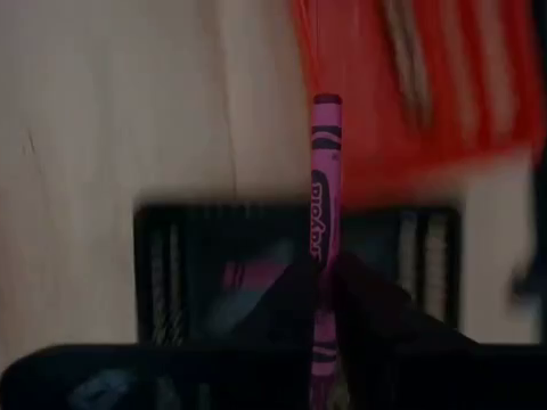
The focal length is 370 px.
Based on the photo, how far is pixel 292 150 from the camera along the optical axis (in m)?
0.227

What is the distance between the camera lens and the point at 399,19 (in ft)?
0.732

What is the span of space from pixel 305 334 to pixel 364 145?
0.603 feet

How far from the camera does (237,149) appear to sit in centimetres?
22.3

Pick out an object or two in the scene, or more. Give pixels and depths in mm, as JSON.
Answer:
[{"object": "red basket", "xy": [464, 80], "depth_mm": 220}, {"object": "magenta crayon", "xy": [324, 194], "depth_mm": 96}]

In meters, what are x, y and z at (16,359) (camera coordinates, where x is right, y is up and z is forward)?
(-0.144, -0.087, 0.213)

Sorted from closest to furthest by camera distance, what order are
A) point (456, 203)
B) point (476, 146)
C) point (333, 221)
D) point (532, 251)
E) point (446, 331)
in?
point (446, 331) < point (333, 221) < point (456, 203) < point (476, 146) < point (532, 251)

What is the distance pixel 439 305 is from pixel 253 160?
0.134 metres

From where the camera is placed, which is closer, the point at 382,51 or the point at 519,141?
the point at 519,141

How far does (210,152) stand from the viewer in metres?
0.222

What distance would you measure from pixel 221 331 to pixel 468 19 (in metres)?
0.229

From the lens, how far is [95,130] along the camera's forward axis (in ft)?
0.702

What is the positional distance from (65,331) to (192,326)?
75 millimetres

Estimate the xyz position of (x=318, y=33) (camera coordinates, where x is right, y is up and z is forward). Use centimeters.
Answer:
(2.8, 10.5, 22.6)

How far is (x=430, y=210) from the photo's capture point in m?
0.194

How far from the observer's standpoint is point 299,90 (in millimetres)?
226

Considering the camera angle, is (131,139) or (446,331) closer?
(446,331)

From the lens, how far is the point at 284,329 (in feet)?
0.204
